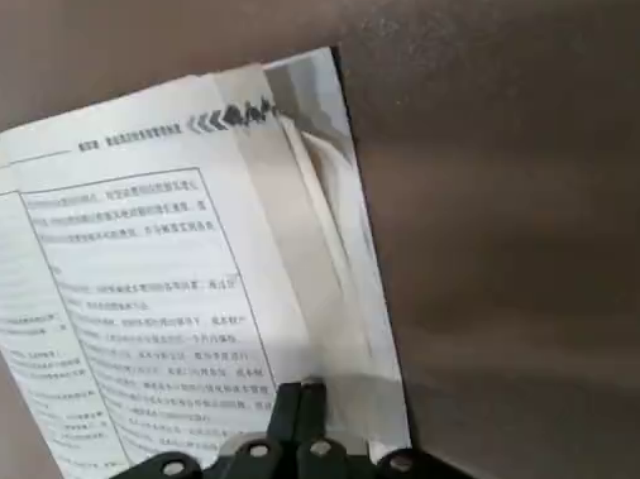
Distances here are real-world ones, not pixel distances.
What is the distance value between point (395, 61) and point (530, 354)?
2.89 inches

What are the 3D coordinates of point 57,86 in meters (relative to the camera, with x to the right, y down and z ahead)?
(-0.113, -0.066, 0.211)

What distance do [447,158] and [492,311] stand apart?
3.7cm

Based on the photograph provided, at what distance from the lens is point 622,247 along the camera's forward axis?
9.0cm

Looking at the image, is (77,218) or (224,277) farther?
(77,218)

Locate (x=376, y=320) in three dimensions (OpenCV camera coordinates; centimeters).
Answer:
(1.6, 2.2, 13.5)

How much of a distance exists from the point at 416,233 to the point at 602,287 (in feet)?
0.14

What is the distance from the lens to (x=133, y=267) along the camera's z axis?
0.584 feet

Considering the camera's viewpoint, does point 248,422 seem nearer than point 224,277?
No

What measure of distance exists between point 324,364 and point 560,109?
0.10m

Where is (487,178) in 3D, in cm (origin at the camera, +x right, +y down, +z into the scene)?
(3.6, -1.3, 10.3)

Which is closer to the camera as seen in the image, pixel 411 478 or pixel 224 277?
pixel 411 478

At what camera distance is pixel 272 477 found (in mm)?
103

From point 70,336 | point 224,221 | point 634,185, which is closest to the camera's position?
point 634,185

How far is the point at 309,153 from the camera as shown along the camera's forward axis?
0.411 ft

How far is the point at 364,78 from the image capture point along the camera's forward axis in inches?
4.44

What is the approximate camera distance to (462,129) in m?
0.10

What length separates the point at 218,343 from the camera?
0.17m

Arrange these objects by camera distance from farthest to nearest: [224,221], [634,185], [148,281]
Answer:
[148,281] > [224,221] > [634,185]

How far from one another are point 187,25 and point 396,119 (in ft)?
0.24

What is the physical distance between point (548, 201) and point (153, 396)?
0.17 meters

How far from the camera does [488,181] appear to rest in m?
0.10

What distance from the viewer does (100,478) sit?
0.27 metres
